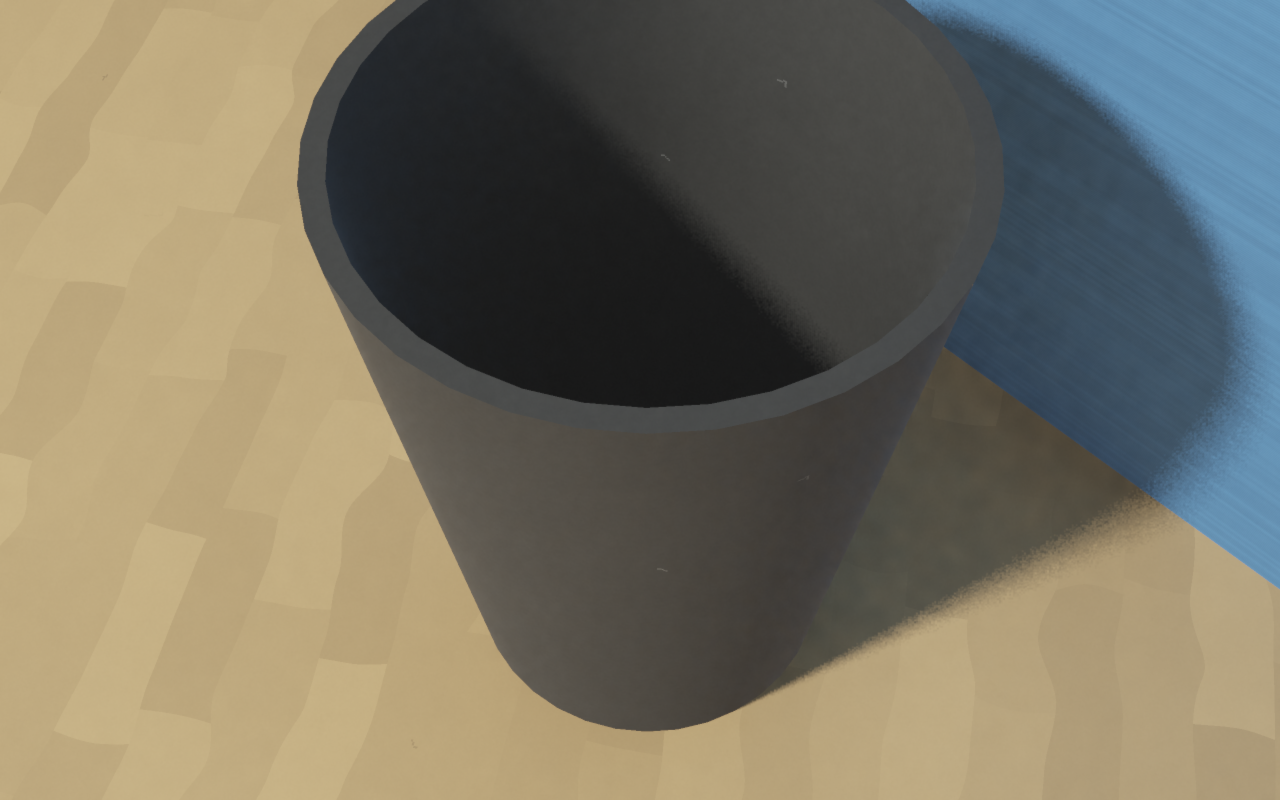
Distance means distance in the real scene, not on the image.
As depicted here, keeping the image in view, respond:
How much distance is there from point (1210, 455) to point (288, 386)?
0.499 feet

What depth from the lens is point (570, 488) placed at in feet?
0.525

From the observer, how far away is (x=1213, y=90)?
0.648ft

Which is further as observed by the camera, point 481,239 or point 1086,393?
point 1086,393

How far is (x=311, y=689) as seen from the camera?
236mm

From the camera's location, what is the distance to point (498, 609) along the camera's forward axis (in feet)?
0.685

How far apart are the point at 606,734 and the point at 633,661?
31 millimetres

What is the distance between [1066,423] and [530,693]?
10.0 cm

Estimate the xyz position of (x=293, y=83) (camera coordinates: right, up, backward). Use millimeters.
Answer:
(-70, 64, -313)

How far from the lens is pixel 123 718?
233 mm

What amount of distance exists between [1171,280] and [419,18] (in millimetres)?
113

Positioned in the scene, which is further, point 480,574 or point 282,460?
point 282,460

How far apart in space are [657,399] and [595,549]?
80 millimetres

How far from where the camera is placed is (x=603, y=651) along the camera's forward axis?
202mm

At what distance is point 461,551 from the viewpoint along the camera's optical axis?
0.656ft

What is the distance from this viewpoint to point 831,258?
0.693 feet

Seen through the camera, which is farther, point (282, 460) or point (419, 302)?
point (282, 460)

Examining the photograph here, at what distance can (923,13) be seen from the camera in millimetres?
228

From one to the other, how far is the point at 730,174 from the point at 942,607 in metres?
0.078

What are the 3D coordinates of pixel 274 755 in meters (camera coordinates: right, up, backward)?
(-0.054, -0.053, -0.230)

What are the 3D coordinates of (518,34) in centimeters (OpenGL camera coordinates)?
(-1.5, 4.6, -19.5)
